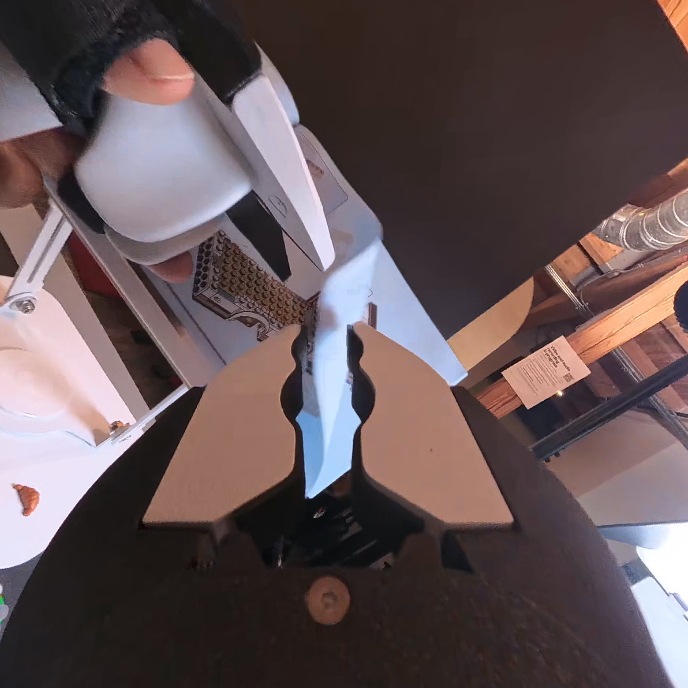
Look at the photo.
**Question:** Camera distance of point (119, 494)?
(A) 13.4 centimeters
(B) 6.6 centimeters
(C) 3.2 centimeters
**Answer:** B

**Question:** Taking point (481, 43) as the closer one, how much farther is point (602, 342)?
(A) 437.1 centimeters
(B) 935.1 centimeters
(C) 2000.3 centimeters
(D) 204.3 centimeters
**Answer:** D

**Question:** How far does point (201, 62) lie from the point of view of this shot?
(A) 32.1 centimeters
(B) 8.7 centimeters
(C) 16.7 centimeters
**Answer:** B

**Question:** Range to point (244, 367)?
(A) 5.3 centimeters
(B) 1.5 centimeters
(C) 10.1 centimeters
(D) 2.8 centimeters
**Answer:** C

